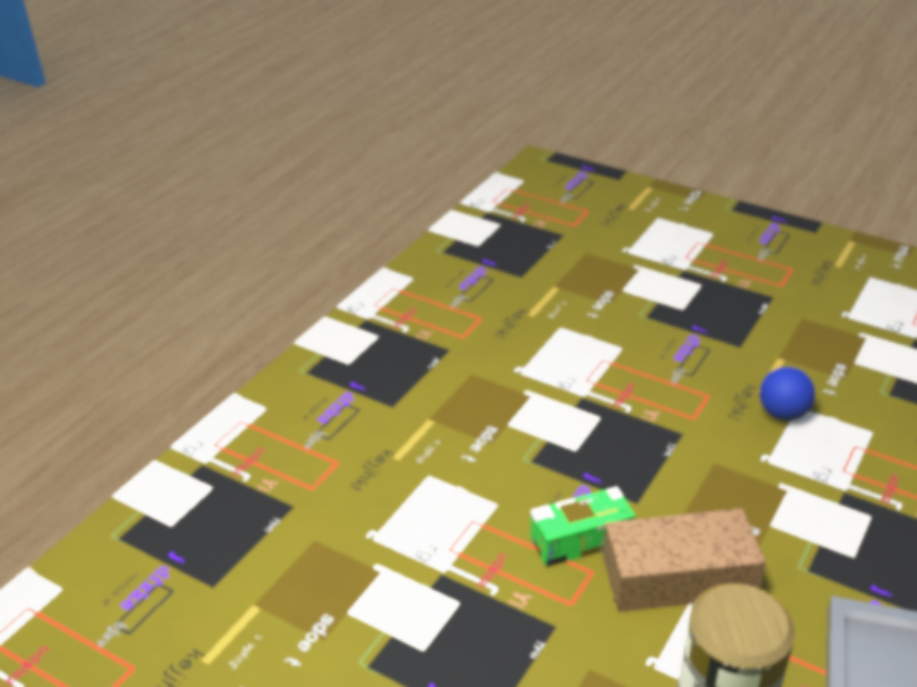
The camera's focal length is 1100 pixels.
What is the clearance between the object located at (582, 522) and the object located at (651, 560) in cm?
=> 0.4
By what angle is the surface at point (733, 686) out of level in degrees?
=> 90
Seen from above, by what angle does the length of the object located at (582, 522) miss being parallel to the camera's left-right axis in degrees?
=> 19
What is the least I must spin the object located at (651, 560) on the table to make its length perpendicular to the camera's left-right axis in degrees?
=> 85
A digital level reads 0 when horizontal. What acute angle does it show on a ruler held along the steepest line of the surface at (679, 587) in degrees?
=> 90
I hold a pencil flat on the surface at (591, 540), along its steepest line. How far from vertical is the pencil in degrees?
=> 0
